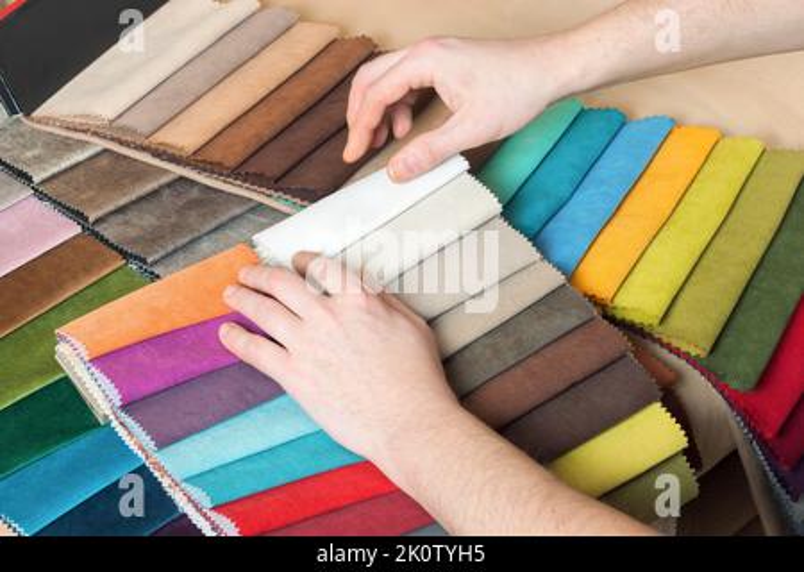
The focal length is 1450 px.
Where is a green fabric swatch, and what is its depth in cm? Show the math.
Pixel: (686, 233)
Endpoints: (629, 320), (749, 140)
Apparent size = √((749 − 629)² + (320 − 140)²) = 216 px
Physical size ≈ 17.6 cm
Depth = focal length × physical size ÷ apparent size = 1450 × 17.6 ÷ 216 = 118.1 cm
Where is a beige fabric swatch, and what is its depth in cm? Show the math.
Pixel: (243, 88)
Endpoints: (158, 145), (333, 25)
Apparent size = √((333 − 158)² + (145 − 25)²) = 212 px
Physical size ≈ 19.6 cm
Depth = focal length × physical size ÷ apparent size = 1450 × 19.6 ÷ 212 = 134.1 cm
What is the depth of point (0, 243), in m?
1.225
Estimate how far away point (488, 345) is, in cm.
108.5
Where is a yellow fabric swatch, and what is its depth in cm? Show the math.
Pixel: (644, 211)
Endpoints: (586, 294), (704, 127)
Apparent size = √((704 − 586)² + (294 − 127)²) = 204 px
Physical size ≈ 16.8 cm
Depth = focal length × physical size ÷ apparent size = 1450 × 16.8 ÷ 204 = 119.4 cm
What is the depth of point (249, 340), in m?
1.053
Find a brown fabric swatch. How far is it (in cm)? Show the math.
Pixel: (286, 102)
Endpoints: (202, 161), (370, 40)
Apparent size = √((370 − 202)² + (161 − 40)²) = 207 px
Physical size ≈ 18.9 cm
Depth = focal length × physical size ÷ apparent size = 1450 × 18.9 ÷ 207 = 132.4 cm
